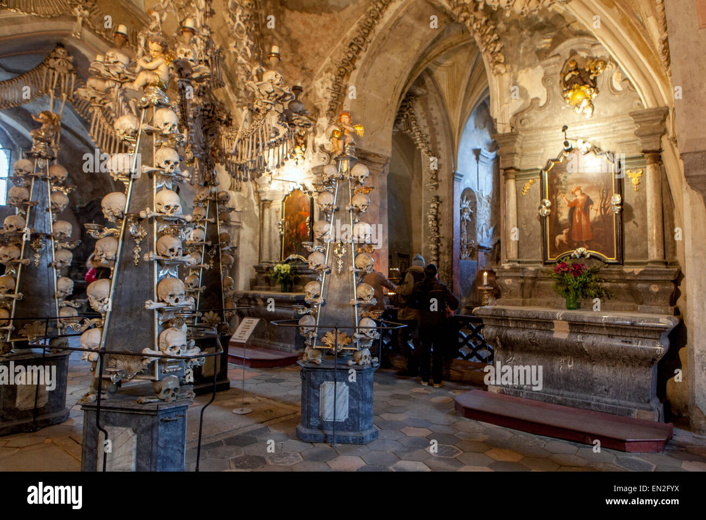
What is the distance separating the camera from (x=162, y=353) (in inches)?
112

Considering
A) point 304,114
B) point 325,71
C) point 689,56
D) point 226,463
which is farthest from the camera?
point 325,71

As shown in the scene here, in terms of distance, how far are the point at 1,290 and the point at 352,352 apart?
10.9 ft

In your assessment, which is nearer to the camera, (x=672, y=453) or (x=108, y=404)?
(x=108, y=404)

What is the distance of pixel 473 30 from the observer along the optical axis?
6.76 metres

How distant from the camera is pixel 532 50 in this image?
6.27m

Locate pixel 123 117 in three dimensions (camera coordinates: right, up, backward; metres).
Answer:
(-1.58, 0.98, -3.09)

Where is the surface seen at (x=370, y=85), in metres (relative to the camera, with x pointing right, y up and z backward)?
(0.35, 3.45, -8.86)

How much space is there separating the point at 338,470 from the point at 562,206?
4.58 m

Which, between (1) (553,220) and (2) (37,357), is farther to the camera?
(1) (553,220)

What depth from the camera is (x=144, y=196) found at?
3131 millimetres

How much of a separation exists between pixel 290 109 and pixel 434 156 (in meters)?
8.75

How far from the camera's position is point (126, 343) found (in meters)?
2.94

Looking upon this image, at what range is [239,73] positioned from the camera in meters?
5.84

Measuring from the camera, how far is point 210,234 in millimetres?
5961

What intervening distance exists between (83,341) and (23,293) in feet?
6.80

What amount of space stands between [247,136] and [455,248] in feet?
29.7

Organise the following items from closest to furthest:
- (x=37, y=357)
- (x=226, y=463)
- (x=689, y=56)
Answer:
(x=689, y=56)
(x=226, y=463)
(x=37, y=357)

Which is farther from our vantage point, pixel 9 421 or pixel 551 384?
pixel 551 384

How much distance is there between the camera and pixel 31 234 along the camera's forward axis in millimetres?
4387

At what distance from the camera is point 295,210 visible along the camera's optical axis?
9539 mm

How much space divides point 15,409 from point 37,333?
693 millimetres

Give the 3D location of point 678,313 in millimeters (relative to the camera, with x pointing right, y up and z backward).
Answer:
(3743, -609, -5160)
